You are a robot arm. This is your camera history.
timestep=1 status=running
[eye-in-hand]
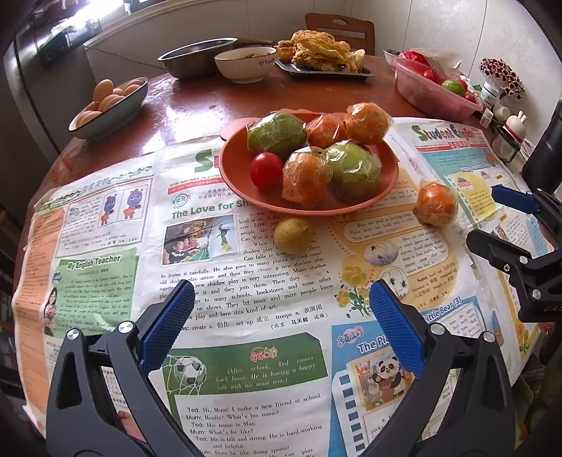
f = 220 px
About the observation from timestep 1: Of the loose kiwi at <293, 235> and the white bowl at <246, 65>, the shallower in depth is the loose kiwi.
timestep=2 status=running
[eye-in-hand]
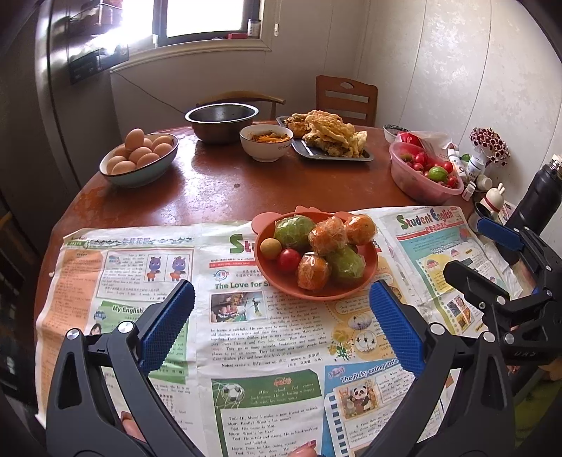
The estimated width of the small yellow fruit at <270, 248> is 1.0 inches.
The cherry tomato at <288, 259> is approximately 1.0 inches in width.
